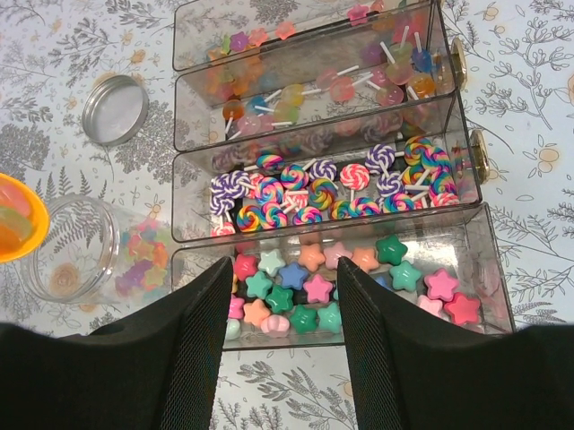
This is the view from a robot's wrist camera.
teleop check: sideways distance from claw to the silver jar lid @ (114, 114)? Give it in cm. 20.5 cm left.
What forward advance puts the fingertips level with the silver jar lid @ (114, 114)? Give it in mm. 280 mm.
